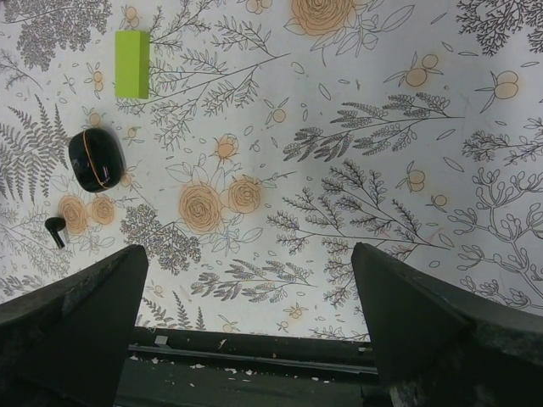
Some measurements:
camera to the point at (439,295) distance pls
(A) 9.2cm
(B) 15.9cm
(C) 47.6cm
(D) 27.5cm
A
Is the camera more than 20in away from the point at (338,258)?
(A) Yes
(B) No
B
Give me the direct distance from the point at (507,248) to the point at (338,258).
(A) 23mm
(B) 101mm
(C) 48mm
B
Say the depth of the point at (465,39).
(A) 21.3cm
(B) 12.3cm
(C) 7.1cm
A
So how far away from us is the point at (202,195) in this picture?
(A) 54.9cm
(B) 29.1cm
B
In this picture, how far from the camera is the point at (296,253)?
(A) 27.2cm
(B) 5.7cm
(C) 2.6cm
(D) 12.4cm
A
